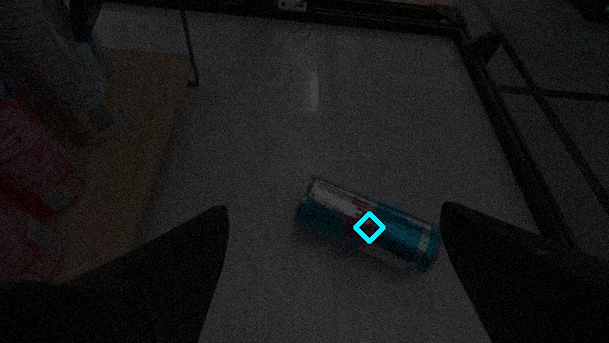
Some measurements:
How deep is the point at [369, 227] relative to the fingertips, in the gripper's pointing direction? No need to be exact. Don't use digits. Six inches
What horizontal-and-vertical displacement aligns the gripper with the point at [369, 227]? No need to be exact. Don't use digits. Two inches right and four inches down
